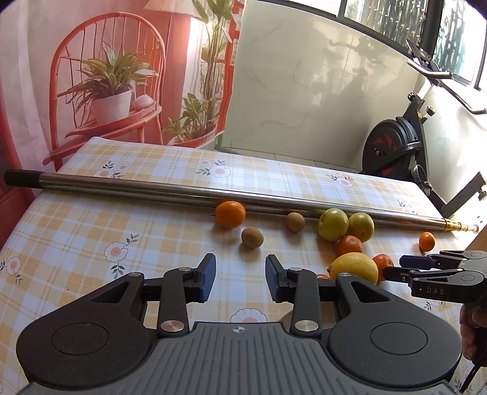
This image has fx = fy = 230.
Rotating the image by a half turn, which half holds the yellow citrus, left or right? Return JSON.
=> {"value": "left"}
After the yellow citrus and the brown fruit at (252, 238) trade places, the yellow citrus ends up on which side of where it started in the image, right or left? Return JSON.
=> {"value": "left"}
